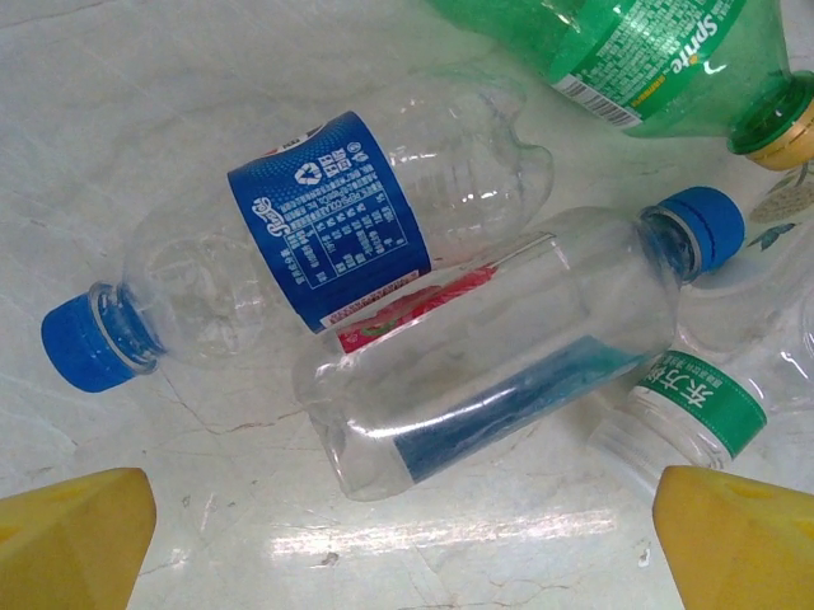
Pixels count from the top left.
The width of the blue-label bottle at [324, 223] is 52 millimetres.
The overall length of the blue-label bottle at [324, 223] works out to 150 millimetres.
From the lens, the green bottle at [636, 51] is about 152 millimetres away.
